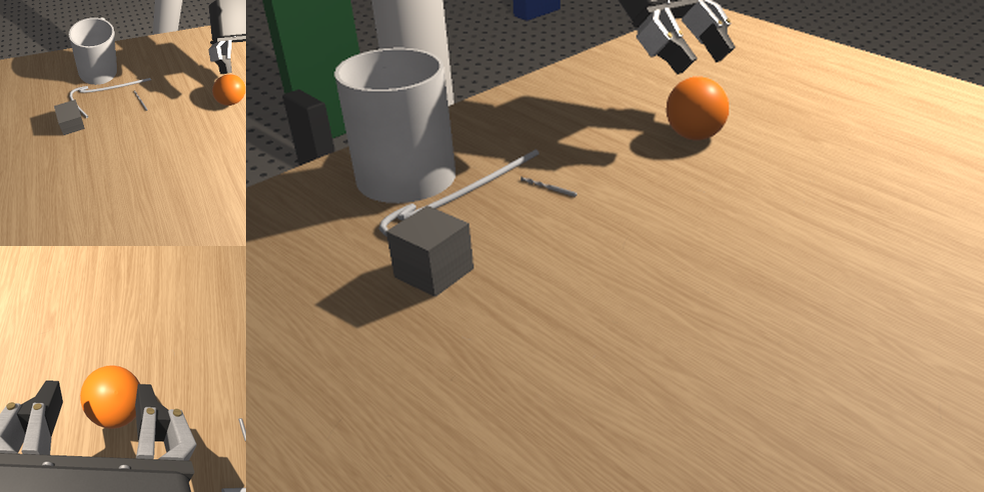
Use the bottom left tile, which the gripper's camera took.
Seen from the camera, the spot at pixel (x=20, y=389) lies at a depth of 7.6 inches.
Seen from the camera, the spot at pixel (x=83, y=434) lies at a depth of 7.7 inches.
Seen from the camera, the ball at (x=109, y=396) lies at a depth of 6.0 inches.
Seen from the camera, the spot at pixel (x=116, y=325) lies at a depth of 9.0 inches.
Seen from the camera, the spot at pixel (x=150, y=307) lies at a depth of 9.6 inches.
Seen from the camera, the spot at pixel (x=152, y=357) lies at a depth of 9.0 inches.
